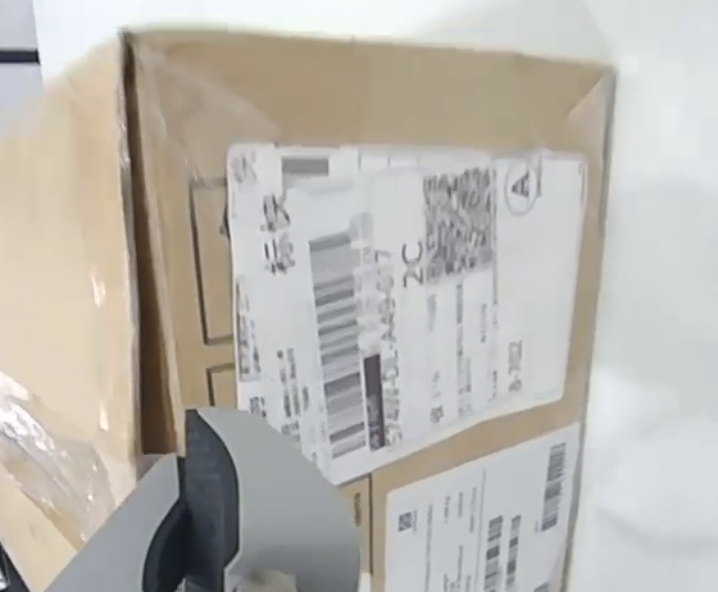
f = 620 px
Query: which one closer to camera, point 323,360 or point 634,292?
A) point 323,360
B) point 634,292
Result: A
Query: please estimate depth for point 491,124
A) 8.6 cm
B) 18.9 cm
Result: B
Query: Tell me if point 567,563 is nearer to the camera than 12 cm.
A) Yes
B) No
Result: B
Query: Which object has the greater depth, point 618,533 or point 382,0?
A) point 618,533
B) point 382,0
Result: B
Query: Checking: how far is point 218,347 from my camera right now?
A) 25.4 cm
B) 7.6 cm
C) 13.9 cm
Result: C
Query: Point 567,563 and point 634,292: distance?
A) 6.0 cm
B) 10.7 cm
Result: B
